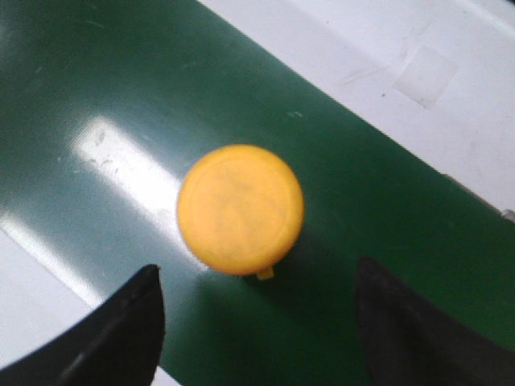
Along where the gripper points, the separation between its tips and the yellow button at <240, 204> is 12mm.
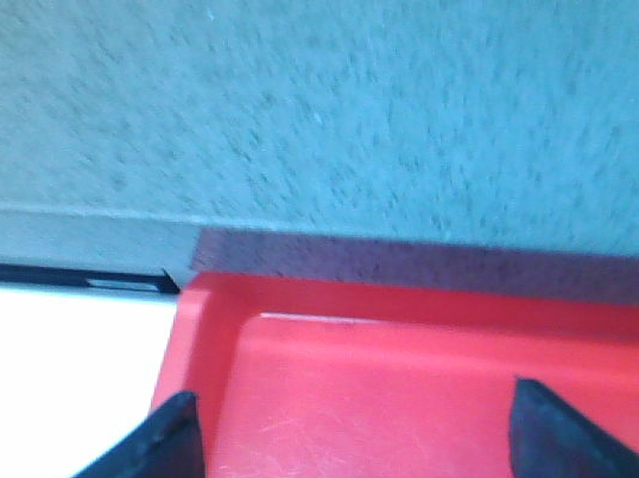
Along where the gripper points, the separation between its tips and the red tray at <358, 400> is 146mm.
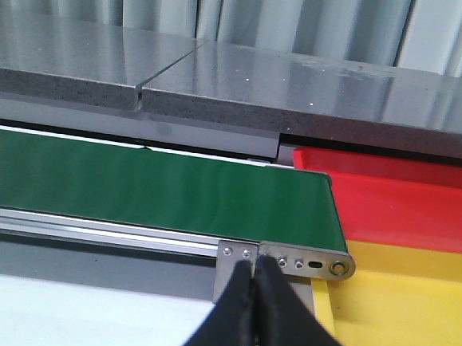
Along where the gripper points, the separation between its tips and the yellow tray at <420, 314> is 203mm.
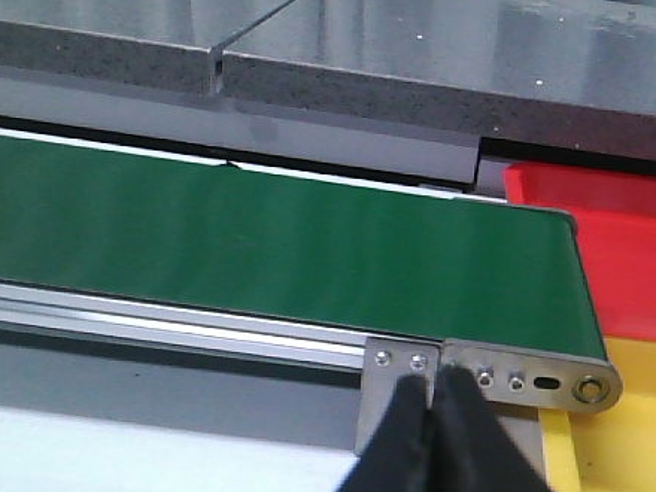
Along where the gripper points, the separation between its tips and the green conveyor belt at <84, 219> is 257mm.
